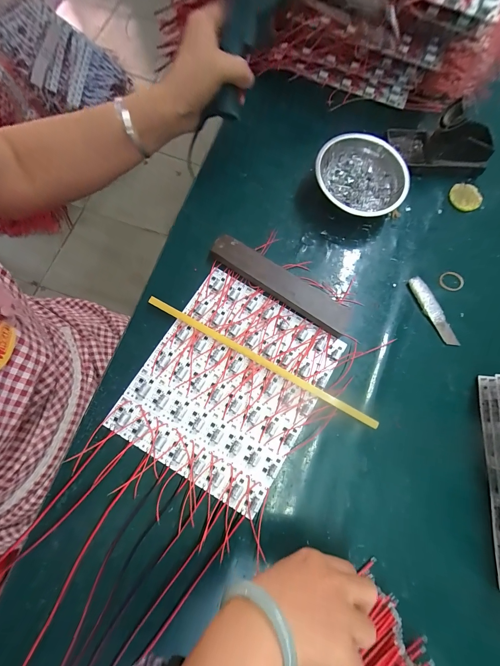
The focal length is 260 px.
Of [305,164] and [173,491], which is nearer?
[173,491]

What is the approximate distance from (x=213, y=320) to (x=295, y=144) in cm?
35.0

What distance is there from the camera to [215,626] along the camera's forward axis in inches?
6.68

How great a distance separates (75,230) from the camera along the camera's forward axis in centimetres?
118.8

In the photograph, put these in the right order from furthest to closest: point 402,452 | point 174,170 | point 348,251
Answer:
point 174,170, point 348,251, point 402,452

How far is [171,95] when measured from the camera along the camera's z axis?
0.367 meters

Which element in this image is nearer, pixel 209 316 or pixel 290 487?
pixel 290 487

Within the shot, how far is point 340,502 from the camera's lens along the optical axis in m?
0.287

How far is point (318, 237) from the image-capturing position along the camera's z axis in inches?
15.38

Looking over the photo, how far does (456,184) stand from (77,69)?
4.970 feet

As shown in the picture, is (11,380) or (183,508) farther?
(183,508)

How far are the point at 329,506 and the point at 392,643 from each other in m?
0.126

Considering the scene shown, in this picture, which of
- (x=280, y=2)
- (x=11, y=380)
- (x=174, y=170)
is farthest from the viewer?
(x=174, y=170)

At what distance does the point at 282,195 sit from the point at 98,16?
2139 millimetres

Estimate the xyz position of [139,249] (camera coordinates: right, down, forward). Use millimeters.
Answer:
(-448, -331, 1126)

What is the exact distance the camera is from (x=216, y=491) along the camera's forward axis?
0.283 m

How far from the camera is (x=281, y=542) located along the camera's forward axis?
27.4 centimetres

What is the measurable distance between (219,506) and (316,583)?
118 millimetres

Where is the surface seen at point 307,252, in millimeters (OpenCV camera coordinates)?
(82, -110, 384)

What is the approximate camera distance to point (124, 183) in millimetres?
1336

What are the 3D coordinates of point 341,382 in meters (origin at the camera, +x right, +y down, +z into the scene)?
(0.115, 0.065, 0.326)

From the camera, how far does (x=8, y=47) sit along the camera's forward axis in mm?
1126

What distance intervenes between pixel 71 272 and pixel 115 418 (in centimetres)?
105.1
